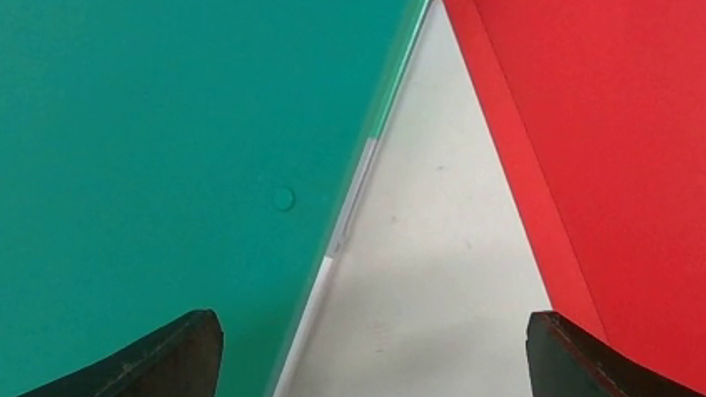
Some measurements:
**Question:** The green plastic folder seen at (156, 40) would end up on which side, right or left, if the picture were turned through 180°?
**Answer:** Right

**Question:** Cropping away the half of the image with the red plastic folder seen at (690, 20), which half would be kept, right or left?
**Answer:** Left

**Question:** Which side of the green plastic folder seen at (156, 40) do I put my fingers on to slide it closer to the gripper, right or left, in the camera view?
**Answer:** Left

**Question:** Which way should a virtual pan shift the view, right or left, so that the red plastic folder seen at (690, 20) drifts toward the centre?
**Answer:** Right

